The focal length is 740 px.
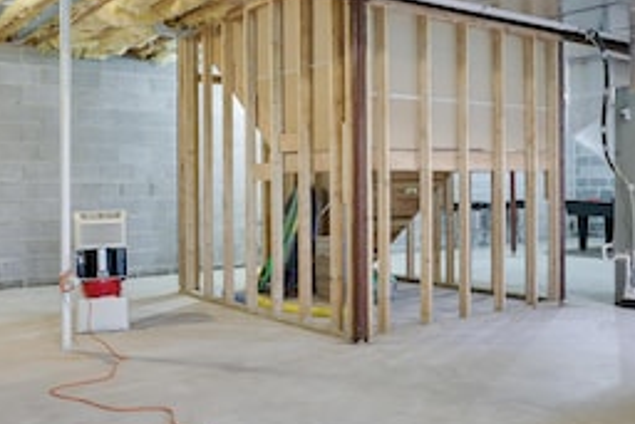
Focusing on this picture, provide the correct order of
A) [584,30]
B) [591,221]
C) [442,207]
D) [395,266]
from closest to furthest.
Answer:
[584,30] < [442,207] < [395,266] < [591,221]

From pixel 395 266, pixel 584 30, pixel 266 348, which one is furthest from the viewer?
pixel 395 266

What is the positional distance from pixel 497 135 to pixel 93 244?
10.2 feet

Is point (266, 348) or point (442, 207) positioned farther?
point (442, 207)

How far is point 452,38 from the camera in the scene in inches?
210

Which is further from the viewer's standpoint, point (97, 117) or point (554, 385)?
point (97, 117)

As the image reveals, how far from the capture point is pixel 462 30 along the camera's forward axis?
5275mm

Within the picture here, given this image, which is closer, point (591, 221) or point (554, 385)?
point (554, 385)

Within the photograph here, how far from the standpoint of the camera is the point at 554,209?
585 cm

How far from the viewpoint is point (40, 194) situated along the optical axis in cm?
765

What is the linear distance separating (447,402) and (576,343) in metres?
1.53

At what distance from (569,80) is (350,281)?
6.03 meters

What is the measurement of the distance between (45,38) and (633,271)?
581cm

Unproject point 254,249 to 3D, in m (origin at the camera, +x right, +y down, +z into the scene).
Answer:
(-0.43, 0.26, 5.40)

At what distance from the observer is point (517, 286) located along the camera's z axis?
22.5ft

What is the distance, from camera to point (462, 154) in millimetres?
5323

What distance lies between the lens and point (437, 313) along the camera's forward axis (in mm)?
5664

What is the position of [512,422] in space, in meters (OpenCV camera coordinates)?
(0.85, 0.91, 3.17)

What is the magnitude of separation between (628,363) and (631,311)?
5.55 feet

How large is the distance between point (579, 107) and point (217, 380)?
22.7 feet

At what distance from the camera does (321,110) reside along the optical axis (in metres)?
5.13

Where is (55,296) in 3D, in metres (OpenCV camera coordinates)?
(-2.35, 0.75, 6.99)

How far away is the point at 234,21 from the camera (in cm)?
591
